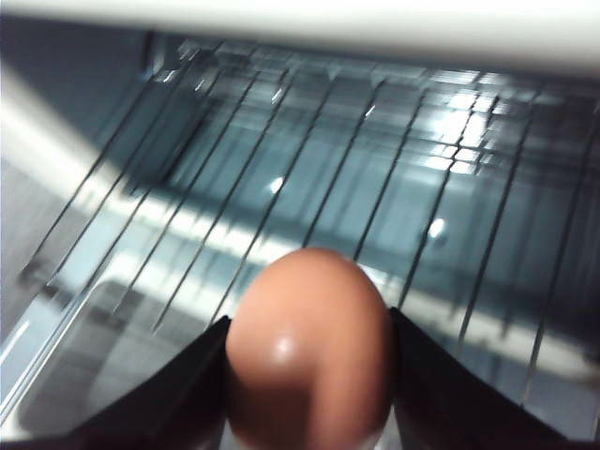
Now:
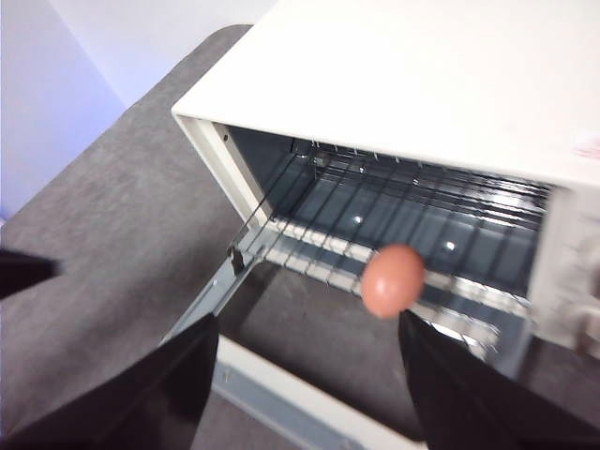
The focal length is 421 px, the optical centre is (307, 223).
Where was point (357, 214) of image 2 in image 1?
[271, 175]
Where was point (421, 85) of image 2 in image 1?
out of view
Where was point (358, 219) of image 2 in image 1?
[273, 186]
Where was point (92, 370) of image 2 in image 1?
out of view
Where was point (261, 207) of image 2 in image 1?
[95, 176]
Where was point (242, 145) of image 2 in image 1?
[8, 63]
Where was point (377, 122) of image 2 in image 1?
out of view
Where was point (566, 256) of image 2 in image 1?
out of view
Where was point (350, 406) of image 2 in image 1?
out of view
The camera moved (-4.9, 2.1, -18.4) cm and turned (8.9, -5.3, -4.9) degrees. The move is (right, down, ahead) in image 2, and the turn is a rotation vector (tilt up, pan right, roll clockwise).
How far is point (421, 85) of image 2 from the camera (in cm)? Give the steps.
In image 1: out of view, so can't triangulate
Depth ≈ 26.5 cm
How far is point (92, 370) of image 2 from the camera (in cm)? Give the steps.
In image 1: out of view, so can't triangulate
Depth ≈ 46.0 cm
